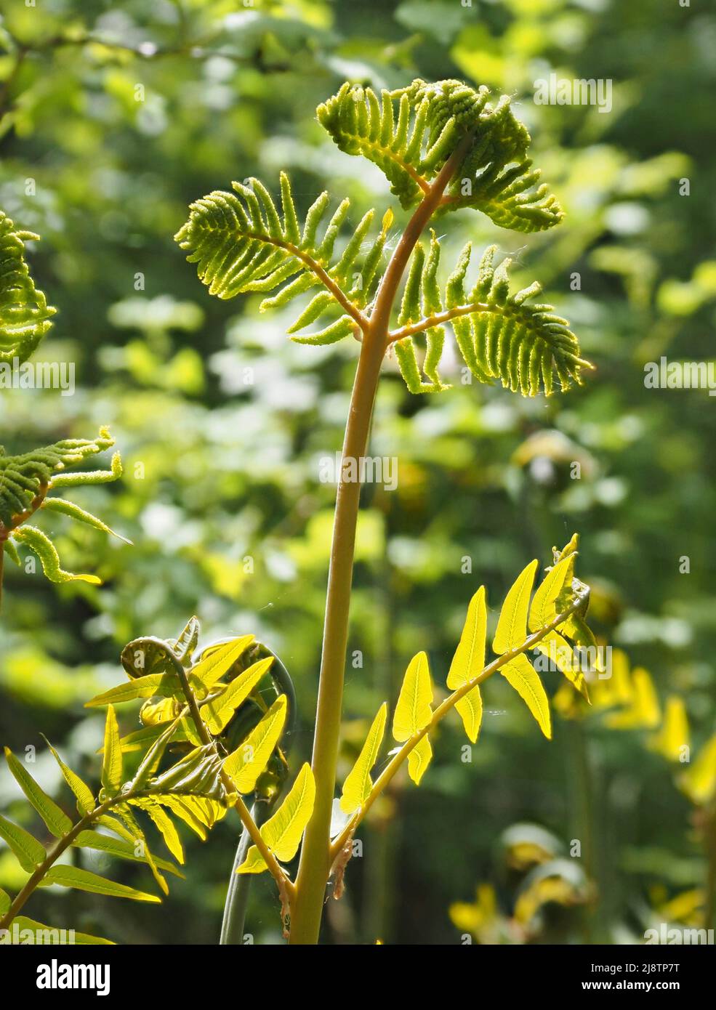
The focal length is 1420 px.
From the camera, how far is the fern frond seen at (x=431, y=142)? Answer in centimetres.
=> Around 35.2 centimetres.
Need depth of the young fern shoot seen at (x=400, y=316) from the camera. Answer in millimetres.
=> 358 millimetres, roughly.
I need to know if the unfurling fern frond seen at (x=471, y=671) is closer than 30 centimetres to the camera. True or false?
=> false
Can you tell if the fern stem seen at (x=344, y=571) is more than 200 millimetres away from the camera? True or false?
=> true
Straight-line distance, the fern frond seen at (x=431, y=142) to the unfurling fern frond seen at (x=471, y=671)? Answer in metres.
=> 0.135 metres or so.
